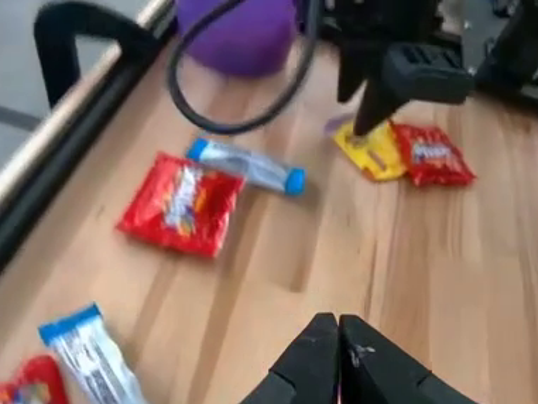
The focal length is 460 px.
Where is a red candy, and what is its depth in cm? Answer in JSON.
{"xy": [175, 218], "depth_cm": 31.8}
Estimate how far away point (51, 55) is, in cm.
40.2
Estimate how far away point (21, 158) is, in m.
0.316
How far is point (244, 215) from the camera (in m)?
0.345
